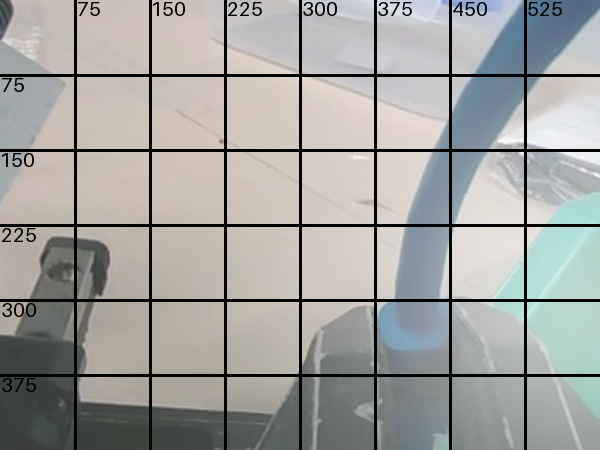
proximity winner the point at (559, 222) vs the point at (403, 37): point at (559, 222)
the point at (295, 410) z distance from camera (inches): 2.8
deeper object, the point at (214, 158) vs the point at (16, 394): point at (214, 158)
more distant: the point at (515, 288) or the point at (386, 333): point at (515, 288)
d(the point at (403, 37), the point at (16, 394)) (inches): 13.6
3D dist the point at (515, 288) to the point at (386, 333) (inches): 2.6
